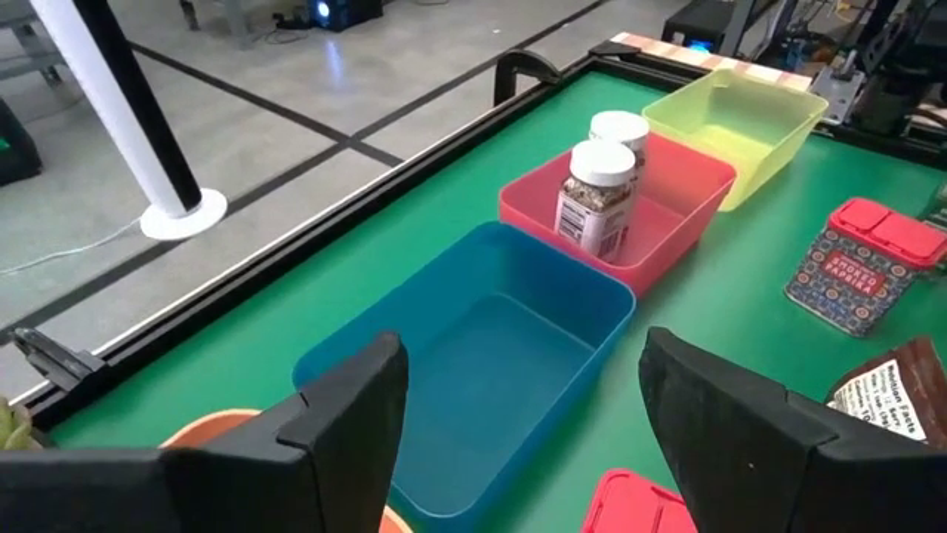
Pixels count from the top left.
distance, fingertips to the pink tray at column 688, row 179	44.2 cm
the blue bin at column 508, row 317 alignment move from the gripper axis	1.4 cm right and 11.7 cm down
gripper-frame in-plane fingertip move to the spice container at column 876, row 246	28.6 cm right and 4.7 cm down
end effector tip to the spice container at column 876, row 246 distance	37.9 cm
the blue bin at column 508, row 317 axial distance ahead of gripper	26.7 cm
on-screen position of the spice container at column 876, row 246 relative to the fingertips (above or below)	above
